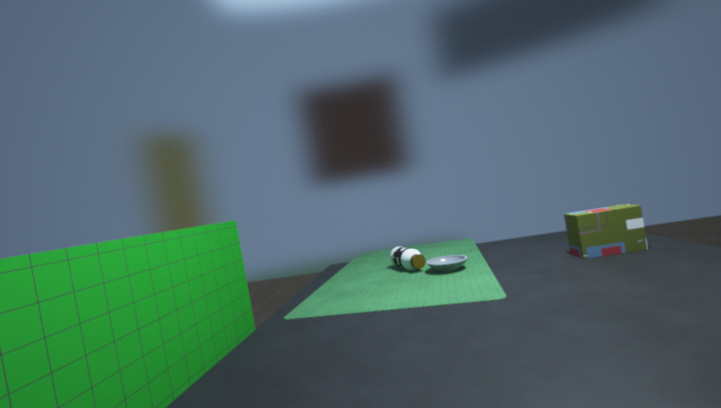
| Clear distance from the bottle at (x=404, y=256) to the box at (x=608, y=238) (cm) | 26.8 |
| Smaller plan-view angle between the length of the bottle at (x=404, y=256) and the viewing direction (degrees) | 18 |
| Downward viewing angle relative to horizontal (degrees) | 1 |
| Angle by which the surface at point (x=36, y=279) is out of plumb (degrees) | 0 |
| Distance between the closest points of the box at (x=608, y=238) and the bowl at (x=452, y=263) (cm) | 18.5 |
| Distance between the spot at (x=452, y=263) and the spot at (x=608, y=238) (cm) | 26.6 |
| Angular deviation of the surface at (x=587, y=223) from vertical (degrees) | 0 |
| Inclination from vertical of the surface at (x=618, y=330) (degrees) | 90 |
